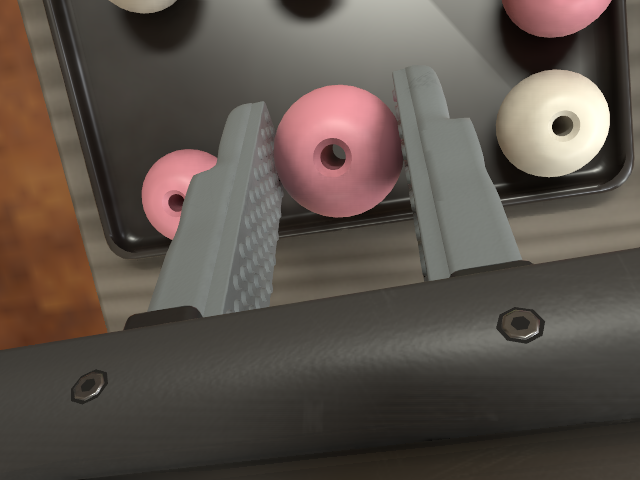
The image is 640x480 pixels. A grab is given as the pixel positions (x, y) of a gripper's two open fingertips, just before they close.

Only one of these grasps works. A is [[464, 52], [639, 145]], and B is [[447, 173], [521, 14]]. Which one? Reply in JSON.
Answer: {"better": "A", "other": "slips"}

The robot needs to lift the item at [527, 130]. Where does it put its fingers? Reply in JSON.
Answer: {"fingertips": [[503, 194], [579, 36]]}

